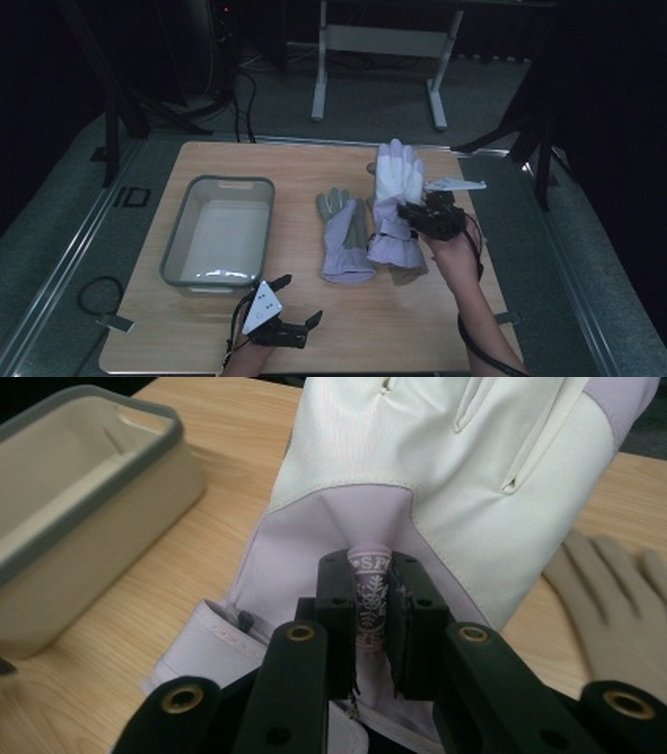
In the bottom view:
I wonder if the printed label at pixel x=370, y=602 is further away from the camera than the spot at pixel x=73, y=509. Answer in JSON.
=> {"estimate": false}
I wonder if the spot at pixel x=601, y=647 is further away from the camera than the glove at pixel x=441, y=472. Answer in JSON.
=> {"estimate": true}
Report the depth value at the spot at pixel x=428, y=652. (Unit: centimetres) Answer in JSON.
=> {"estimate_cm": 7.4}
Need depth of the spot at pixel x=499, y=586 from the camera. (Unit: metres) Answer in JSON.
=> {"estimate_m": 0.111}
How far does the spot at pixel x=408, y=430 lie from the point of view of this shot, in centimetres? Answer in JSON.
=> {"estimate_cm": 8.8}
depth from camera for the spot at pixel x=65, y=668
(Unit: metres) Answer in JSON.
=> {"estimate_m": 0.287}
